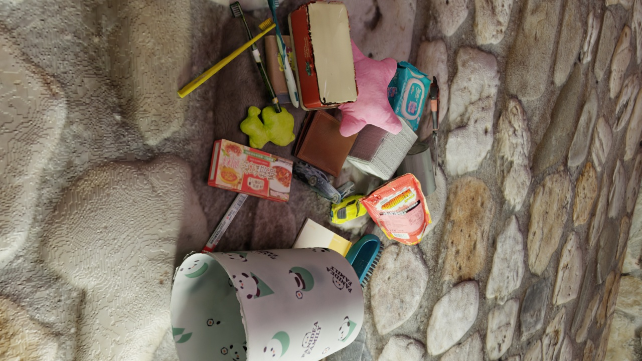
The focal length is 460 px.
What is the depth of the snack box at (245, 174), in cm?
77.9
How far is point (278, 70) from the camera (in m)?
0.78
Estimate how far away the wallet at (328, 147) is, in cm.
88.0
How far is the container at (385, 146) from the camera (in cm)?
93.7
